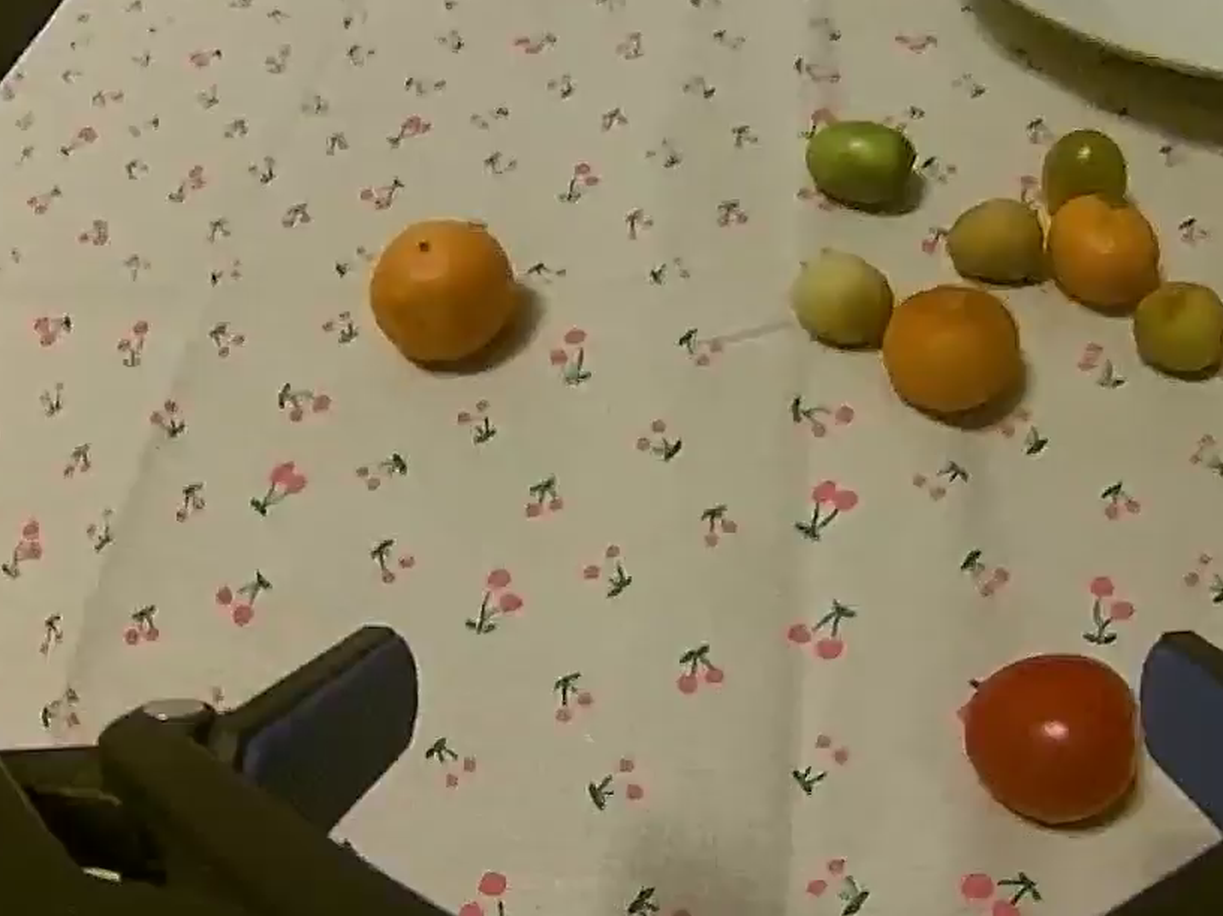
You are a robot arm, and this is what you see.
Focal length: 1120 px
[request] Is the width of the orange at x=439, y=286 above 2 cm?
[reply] yes
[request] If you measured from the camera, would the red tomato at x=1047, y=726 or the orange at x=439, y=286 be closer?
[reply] the red tomato
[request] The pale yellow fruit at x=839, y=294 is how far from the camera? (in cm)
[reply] ~31 cm
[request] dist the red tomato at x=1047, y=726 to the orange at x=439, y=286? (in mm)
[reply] ~194 mm
